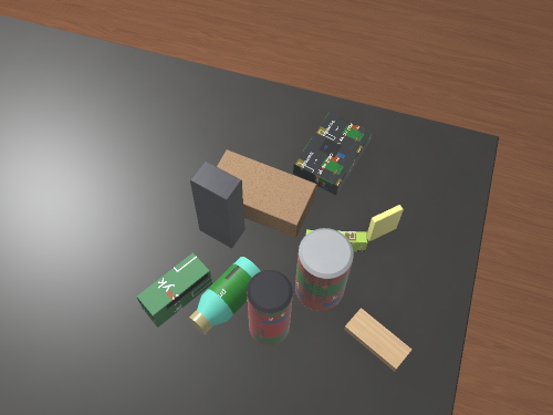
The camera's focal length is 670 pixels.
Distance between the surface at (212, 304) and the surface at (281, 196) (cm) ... 18 cm
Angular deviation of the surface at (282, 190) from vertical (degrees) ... 90 deg
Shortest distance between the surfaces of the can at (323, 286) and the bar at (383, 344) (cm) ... 3 cm
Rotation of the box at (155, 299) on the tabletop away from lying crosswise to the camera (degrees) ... 42 deg
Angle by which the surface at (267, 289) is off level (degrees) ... 0 deg
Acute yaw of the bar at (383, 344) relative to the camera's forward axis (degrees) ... 50 deg
